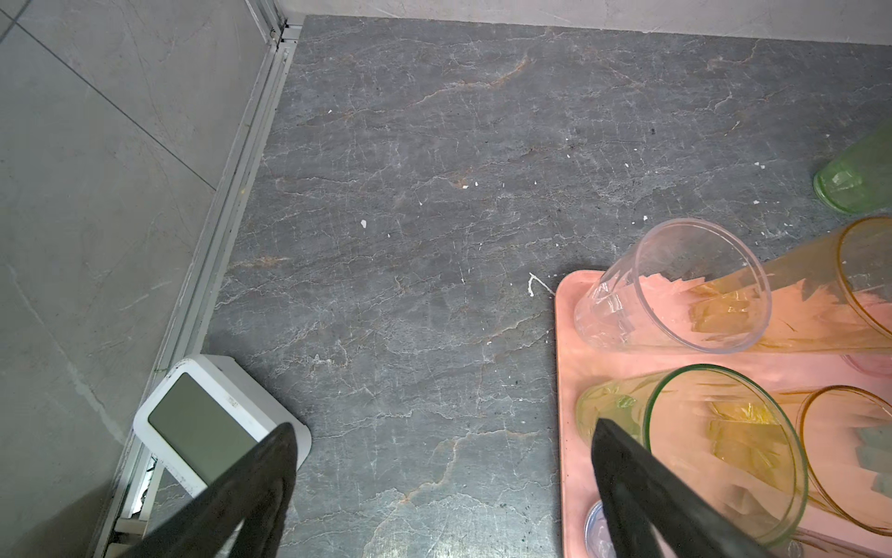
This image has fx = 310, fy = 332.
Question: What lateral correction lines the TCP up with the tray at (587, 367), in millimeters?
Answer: 145 millimeters right

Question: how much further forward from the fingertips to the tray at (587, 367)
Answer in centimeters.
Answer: 17.5 centimeters

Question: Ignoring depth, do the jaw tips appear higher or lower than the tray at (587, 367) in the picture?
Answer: lower

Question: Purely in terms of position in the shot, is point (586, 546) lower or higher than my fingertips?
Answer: lower

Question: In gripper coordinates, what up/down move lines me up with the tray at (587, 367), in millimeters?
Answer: 139 millimeters down

